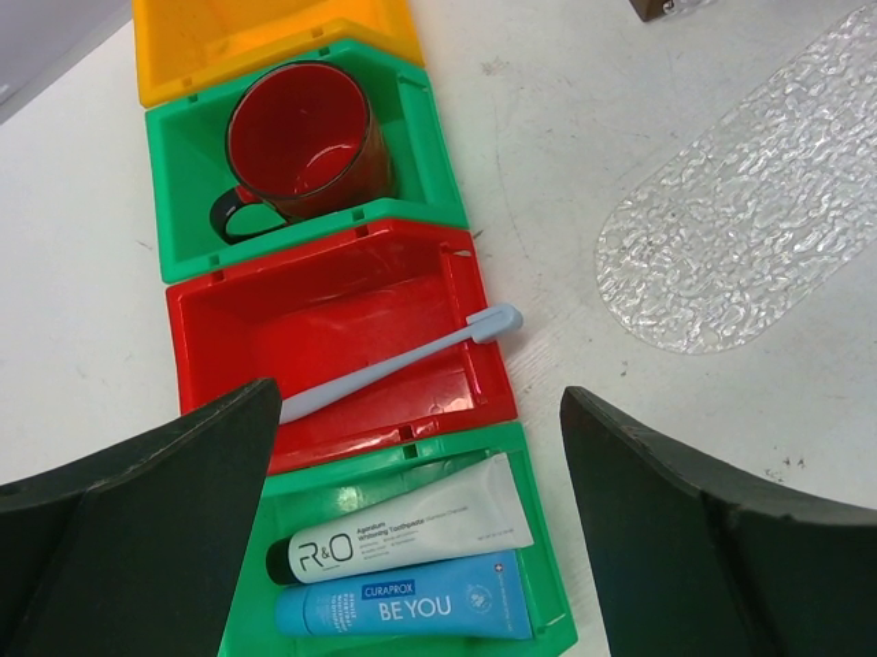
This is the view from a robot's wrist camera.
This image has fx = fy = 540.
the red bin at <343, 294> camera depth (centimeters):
36.7
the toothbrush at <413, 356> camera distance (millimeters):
318
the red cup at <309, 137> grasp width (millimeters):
89
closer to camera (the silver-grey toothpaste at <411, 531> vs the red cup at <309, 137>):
silver-grey toothpaste
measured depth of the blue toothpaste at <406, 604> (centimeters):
29.1
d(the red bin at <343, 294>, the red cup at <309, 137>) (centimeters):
10.9
